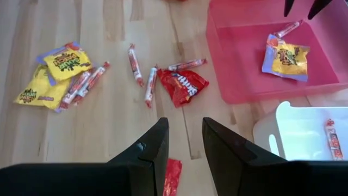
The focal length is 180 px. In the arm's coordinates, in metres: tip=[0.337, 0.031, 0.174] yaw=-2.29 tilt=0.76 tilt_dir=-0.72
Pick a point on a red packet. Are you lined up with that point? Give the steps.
Red packet: pixel (173, 177)
Going straight down, the gripper lands at: (180, 154)
Offset right in the image: about -0.011 m
Offset up in the image: about -0.033 m
Image right, in the arm's axes = (cos(yaw), sin(yaw)) = (cos(-2.29), sin(-2.29)) = (-0.659, -0.752)
Image up, in the arm's axes = (-sin(yaw), cos(yaw)) = (0.752, -0.659)
Move = offset right * image right + offset up * image up = -0.011 * (-0.659, -0.752) + (-0.033) * (0.752, -0.659) = (-0.018, 0.030) m
Goal = tip + move = (0.337, 0.031) + (-0.018, 0.030) = (0.319, 0.061) m
Distance to move = sqrt((-0.018)^2 + 0.030^2) = 0.035 m
Lined up (within 0.02 m)? 0.035 >= 0.02, so no
